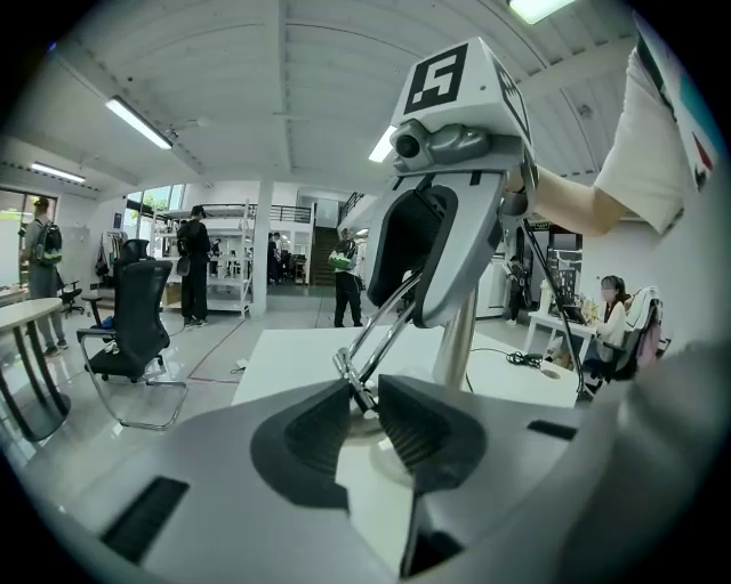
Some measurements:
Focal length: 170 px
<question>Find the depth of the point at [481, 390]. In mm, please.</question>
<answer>312 mm</answer>
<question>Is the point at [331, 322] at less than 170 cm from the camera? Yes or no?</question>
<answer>no</answer>
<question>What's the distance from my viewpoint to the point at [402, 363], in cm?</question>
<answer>42.9 cm</answer>
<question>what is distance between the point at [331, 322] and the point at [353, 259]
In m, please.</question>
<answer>1.240 m</answer>
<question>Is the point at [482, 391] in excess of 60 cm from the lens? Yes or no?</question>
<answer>no</answer>
